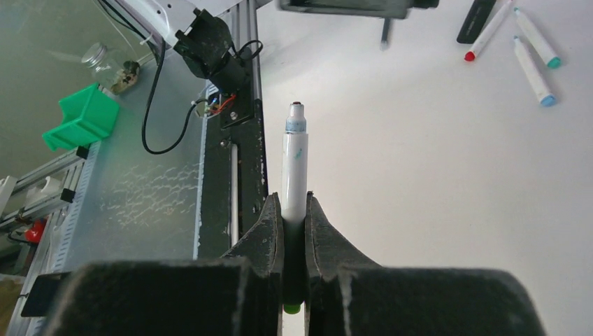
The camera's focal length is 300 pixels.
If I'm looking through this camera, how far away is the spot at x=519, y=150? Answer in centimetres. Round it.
around 32 cm
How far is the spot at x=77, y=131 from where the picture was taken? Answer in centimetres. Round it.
around 71 cm
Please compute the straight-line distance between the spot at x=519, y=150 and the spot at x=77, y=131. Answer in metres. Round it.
around 0.86 m
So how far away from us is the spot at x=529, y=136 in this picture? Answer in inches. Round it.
around 13 in
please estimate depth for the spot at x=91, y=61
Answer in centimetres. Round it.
around 75 cm
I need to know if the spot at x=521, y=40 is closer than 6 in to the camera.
no
